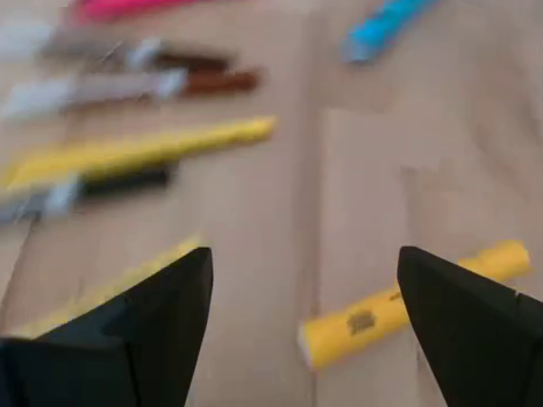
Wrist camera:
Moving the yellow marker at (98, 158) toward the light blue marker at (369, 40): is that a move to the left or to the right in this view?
right
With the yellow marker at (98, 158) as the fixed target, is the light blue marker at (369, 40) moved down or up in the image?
down
